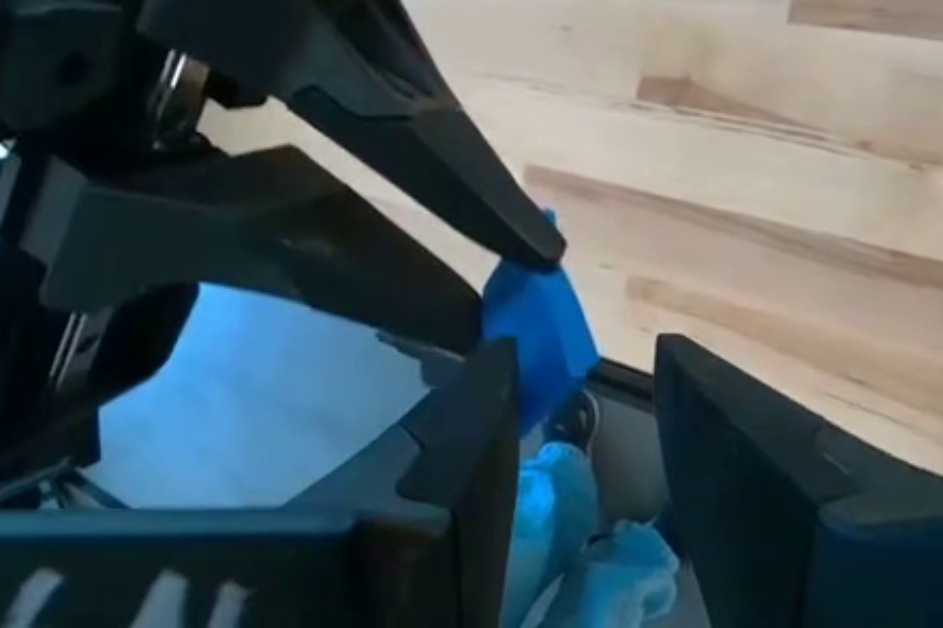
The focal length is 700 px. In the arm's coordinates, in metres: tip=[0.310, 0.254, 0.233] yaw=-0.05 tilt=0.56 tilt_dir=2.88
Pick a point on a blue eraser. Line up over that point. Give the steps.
Blue eraser: pixel (531, 308)
Going straight down, the gripper lands at: (596, 364)
Error right in the picture ~ -0.014 m
Error up in the picture ~ 0.006 m
Picture right, in the arm's axes = (cos(yaw), sin(yaw)) = (cos(-0.05), sin(-0.05)) = (0.999, -0.050)
Picture up, in the arm's axes = (-sin(yaw), cos(yaw)) = (0.050, 0.999)
Move = error right * picture right + error up * picture up = -0.014 * (0.999, -0.050) + 0.006 * (0.050, 0.999) = (-0.014, 0.007) m
Target = tip + move = (0.310, 0.254) + (-0.014, 0.007) = (0.296, 0.261) m
Length of the move = sqrt((-0.014)**2 + 0.007**2) = 0.016 m
Lined up before moving (within 0.02 m)? 0.016 < 0.02, so yes
